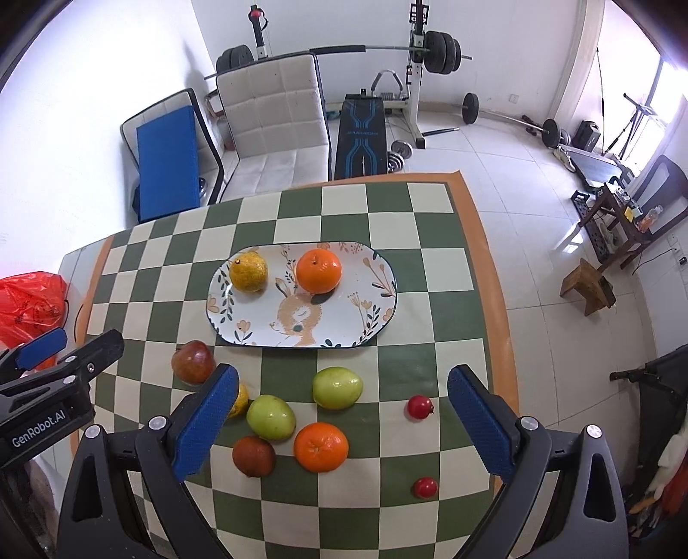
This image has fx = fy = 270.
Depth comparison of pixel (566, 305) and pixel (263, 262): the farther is pixel (566, 305).
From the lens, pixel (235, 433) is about 30.7cm away.
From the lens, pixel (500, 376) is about 30.8cm away.
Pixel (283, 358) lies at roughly 34.8cm from the camera.
